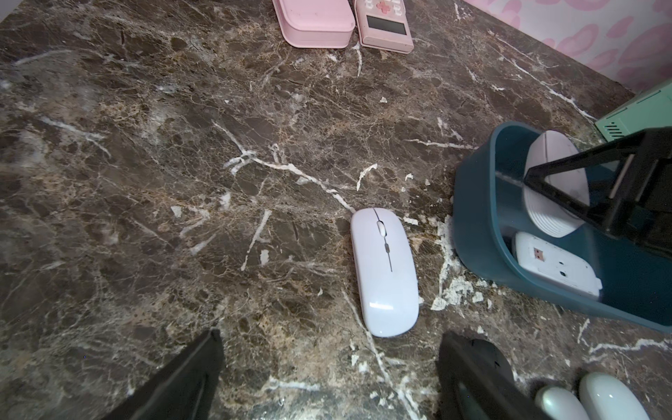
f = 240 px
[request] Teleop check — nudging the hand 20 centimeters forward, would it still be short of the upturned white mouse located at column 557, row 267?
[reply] nope
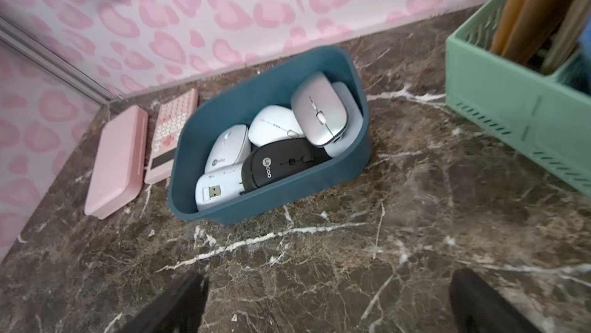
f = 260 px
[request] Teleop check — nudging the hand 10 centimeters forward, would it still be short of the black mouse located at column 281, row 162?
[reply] yep
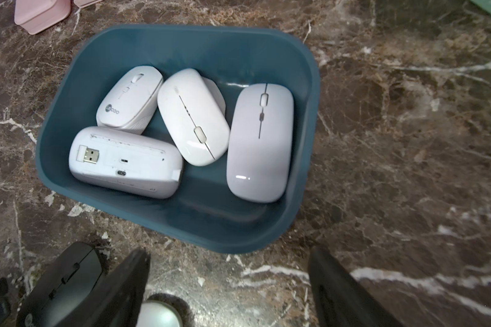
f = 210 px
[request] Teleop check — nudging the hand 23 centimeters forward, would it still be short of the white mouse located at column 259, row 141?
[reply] nope
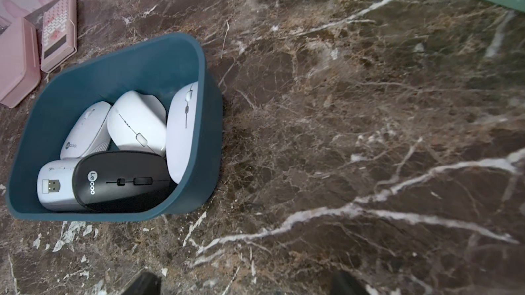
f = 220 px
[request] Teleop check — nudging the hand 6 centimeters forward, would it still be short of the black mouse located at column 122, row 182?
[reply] yep
